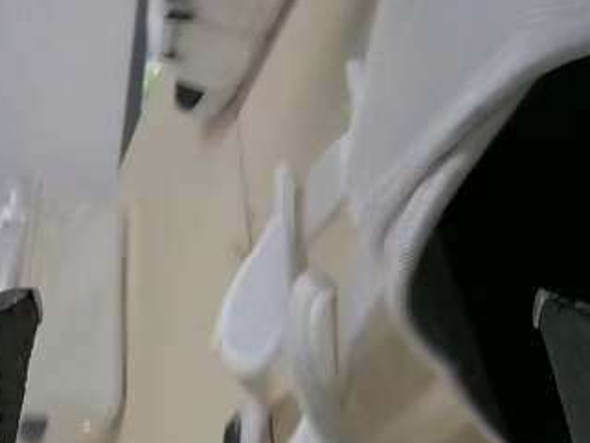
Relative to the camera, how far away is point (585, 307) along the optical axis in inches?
3.83

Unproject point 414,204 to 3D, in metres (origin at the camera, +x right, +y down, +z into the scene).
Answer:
(0.017, -0.002, 0.108)

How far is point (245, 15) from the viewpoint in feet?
1.326

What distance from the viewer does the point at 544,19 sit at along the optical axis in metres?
0.096

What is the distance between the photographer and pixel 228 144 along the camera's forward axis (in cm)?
45.5

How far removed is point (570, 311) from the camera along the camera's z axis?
9.9cm

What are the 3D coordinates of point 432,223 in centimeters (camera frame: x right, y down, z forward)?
(2.0, 0.0, 11.0)

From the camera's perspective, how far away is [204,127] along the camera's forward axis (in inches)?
20.28

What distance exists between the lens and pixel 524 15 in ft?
0.330

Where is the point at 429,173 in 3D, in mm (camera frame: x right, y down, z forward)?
(19, -7, 107)

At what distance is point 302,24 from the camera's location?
0.383 metres

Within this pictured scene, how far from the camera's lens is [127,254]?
63.0 cm
